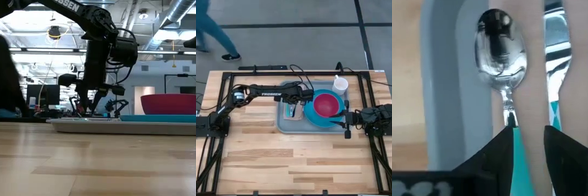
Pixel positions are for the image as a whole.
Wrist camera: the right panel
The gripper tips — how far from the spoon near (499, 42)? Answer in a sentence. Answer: The gap between the jaw tips and the spoon near (499, 42) is about 7.4 cm.
